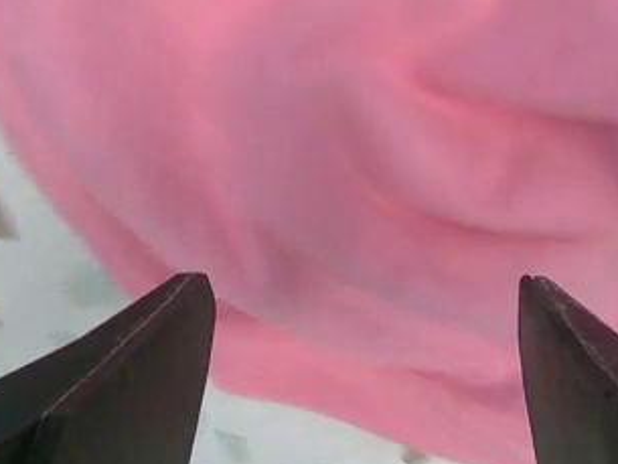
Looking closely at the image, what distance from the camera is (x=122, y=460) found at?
0.106 metres

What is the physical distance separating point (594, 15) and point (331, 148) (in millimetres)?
85

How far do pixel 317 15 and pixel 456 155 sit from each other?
5.7 cm

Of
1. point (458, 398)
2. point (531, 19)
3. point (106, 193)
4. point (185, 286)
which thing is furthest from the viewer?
point (458, 398)

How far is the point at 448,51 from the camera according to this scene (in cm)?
21.9

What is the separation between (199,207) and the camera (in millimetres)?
237

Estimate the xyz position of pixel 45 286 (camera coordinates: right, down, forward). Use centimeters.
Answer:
(-7.7, 1.6, 24.7)

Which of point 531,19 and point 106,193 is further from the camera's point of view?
point 106,193

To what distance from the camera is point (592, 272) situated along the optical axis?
24.1 cm

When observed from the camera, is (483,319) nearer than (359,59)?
No

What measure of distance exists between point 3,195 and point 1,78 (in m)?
0.034

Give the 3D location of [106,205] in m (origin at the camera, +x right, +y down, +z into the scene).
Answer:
(-0.058, -0.008, 0.238)

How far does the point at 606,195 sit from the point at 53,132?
16.2 cm

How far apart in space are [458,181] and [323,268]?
4.9 centimetres

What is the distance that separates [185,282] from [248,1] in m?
0.106

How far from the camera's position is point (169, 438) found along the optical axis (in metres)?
0.126

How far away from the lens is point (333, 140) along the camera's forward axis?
0.751 feet

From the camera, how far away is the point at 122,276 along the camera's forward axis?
245 millimetres

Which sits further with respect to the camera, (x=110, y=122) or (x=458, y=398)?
(x=458, y=398)

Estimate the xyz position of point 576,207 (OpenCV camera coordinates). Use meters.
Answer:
(0.081, -0.007, 0.232)

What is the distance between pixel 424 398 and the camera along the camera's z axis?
25.7 centimetres

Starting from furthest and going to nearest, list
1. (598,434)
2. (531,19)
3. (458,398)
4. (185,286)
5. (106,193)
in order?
1. (458,398)
2. (106,193)
3. (531,19)
4. (185,286)
5. (598,434)

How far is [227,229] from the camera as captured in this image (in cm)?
23.9
